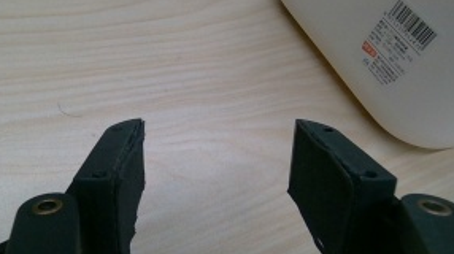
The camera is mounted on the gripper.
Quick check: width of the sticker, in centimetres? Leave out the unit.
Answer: 3.3
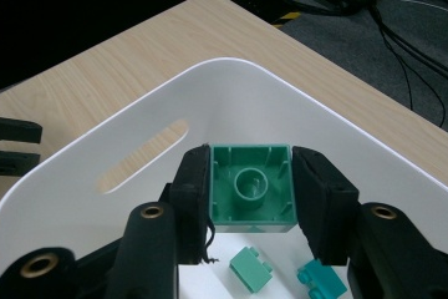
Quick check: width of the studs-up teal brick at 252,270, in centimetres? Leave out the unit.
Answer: 2.1
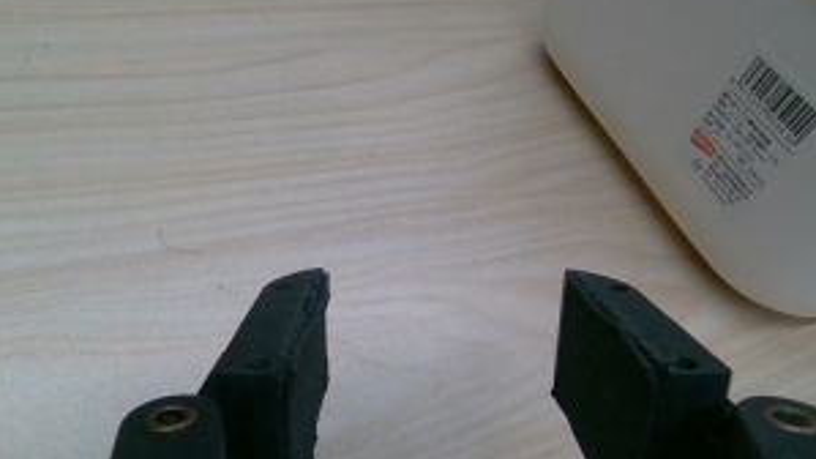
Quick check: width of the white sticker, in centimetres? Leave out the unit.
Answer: 3.3
